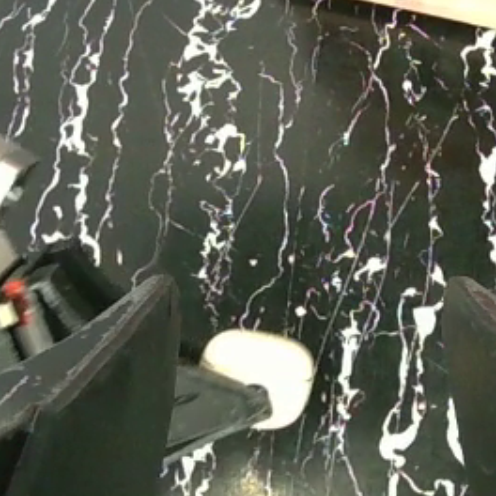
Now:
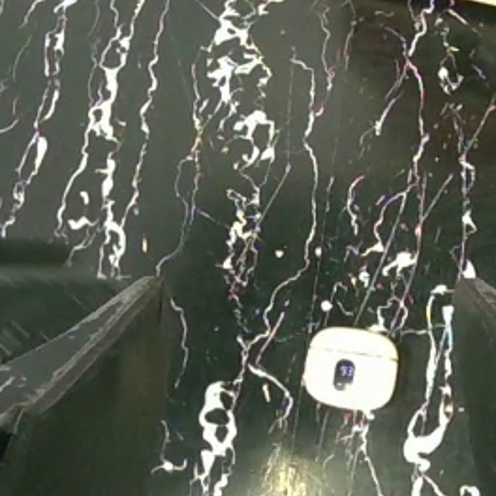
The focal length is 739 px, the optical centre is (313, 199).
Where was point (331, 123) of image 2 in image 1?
[300, 134]
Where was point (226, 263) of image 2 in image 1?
[201, 273]
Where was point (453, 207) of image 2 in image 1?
[420, 213]
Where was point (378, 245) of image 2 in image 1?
[349, 251]
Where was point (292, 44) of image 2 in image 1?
[260, 58]
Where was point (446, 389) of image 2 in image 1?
[418, 388]
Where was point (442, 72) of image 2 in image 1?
[406, 84]
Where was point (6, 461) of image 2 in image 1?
on the gripper
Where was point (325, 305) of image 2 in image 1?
[300, 310]
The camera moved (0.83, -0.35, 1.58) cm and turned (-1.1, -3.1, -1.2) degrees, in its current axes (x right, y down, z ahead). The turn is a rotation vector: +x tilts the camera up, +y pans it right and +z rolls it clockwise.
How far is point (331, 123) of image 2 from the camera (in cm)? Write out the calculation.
In image 1: (300, 134)
Lens distortion: small
Without the rotation = (300, 134) rotated by (1.1, 3.1, 1.2) degrees = (342, 120)
Disparity in x = 342 − 331 = 11 px
Pixels from centre = 342 − 313 = 29 px
Depth = (focal length × move right − pixels from centre × move ahead) ÷ disparity = (739 × 0.83 − 29 × 1.58) ÷ 11 = (613.37 − 45.82) ÷ 11 = 567.55 ÷ 11 = 51.6 cm
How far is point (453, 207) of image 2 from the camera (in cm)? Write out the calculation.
In image 1: (420, 213)
Lens distortion: small
Without the rotation = (420, 213) rotated by (1.1, 3.1, 1.2) degrees = (461, 202)
Disparity in x = 461 − 453 = 8 px, too small to triangulate
Depth ≈ 45.9 cm
